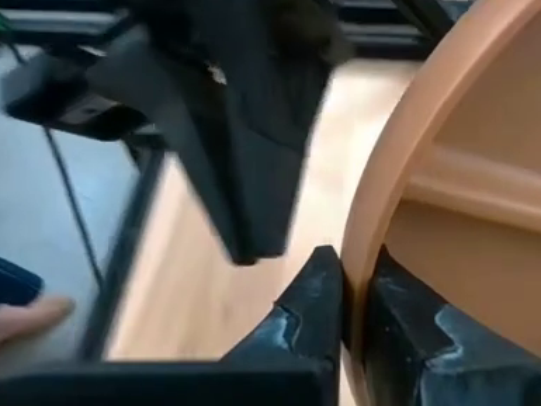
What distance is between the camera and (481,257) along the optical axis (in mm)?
111

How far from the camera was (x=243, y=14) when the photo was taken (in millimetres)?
126

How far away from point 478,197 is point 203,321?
20.0 centimetres

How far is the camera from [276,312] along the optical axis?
0.074 metres

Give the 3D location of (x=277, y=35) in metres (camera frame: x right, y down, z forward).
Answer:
(0.002, -0.049, 0.131)

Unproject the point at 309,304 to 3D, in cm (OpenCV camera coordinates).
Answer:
(0.7, 1.7, 7.5)

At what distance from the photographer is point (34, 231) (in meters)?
1.222

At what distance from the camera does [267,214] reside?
0.444 feet

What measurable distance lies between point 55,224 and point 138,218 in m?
1.040

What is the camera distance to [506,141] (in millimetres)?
99

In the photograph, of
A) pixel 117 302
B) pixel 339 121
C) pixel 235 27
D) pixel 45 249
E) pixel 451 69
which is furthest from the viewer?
pixel 45 249

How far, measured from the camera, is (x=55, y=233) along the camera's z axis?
1213 millimetres

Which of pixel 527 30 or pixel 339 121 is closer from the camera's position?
pixel 527 30

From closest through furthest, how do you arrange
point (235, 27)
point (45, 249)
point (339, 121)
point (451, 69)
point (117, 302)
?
point (451, 69) → point (235, 27) → point (117, 302) → point (339, 121) → point (45, 249)

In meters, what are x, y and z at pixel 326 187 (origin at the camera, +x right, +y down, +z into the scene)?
(0.039, -0.011, 0.313)

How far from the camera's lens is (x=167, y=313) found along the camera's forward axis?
269 mm

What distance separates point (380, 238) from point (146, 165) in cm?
26.8

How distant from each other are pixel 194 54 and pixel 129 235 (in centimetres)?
17.6

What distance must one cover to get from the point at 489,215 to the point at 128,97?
0.118 metres

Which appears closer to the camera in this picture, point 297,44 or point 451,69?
point 451,69

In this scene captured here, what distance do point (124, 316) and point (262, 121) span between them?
0.601 ft

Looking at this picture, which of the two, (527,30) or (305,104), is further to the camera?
(305,104)

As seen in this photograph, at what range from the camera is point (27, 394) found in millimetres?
37
